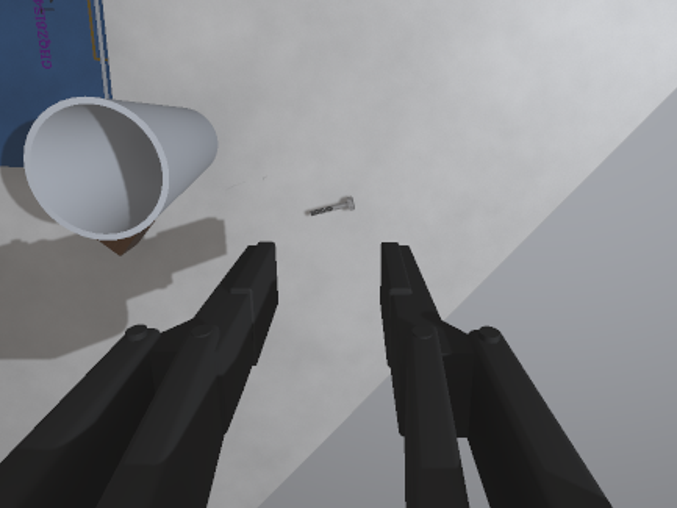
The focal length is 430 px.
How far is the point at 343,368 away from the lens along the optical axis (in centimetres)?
34.7

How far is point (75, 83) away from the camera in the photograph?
0.261m

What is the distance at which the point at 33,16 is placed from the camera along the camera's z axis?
0.246 m

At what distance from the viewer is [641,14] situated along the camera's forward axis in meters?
0.239

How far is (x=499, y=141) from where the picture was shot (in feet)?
0.896

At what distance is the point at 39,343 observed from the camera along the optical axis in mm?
350

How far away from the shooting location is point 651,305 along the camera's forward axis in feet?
3.432

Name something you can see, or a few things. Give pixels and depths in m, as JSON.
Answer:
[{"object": "bolt", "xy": [335, 207], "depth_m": 0.289}, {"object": "cup", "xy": [114, 163], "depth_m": 0.244}]

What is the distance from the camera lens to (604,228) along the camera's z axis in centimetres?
97.5
